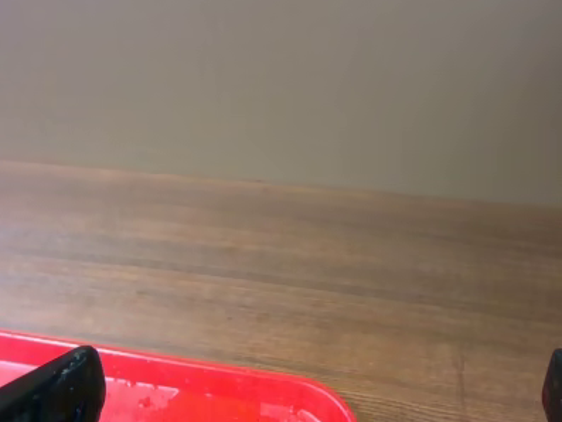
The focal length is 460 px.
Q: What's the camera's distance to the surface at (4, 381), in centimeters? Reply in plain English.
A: The surface at (4, 381) lies at roughly 33.0 cm from the camera.
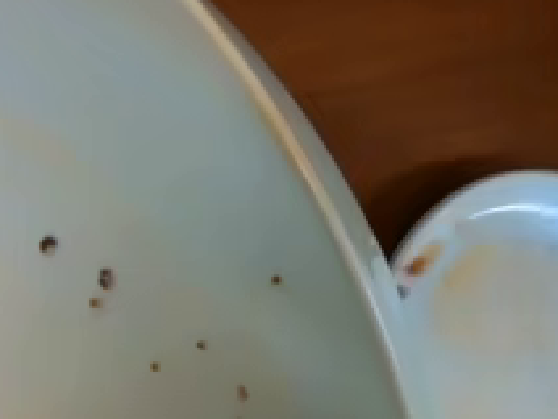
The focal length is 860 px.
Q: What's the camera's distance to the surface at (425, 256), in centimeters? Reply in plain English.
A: The surface at (425, 256) lies at roughly 36.9 cm from the camera.
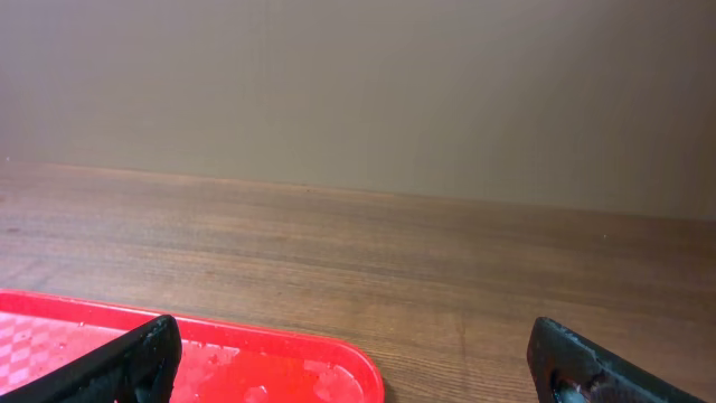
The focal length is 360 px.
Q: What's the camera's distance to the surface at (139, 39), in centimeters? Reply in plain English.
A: The surface at (139, 39) lies at roughly 57.3 cm from the camera.
